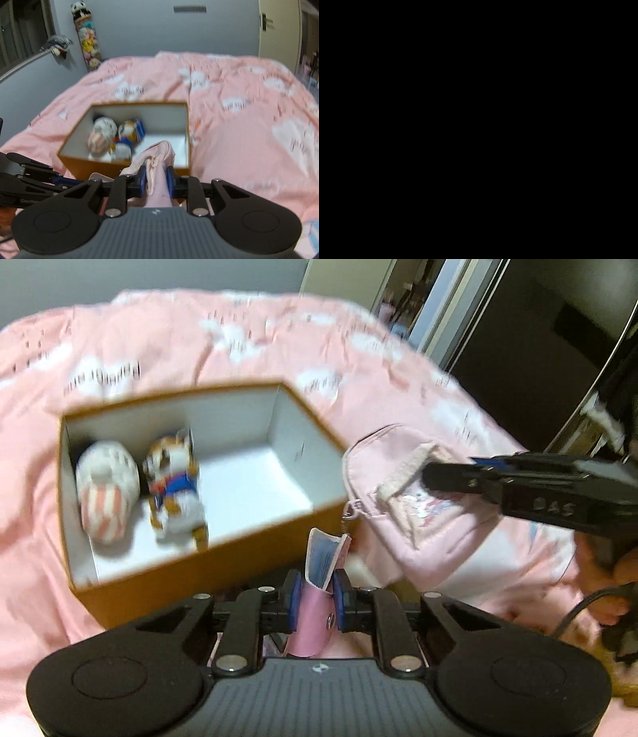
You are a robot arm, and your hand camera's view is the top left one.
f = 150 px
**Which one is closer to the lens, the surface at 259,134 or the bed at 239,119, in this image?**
the surface at 259,134

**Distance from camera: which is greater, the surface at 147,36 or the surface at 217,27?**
the surface at 147,36

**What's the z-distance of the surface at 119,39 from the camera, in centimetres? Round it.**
about 167 centimeters

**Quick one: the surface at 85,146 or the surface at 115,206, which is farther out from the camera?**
the surface at 85,146

